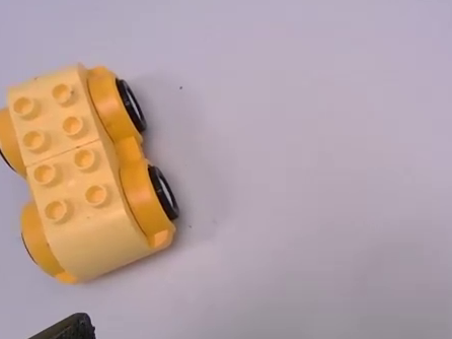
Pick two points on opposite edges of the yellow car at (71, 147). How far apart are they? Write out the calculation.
Physical size ≈ 8.8 cm
Opposite edges: (44, 75), (117, 268)
Apparent size = √((117 − 44)² + (268 − 75)²) = 206 px
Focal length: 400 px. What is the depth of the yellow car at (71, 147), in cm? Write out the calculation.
Depth = focal length × physical size ÷ apparent size = 400 × 8.8 ÷ 206 = 17.1 cm
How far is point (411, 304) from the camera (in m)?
0.19
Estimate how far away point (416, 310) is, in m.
0.19
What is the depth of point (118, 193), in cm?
15.6
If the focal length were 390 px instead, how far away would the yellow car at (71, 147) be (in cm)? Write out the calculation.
Depth = focal length × physical size ÷ apparent size = 390 × 8.8 ÷ 206 = 16.7 cm
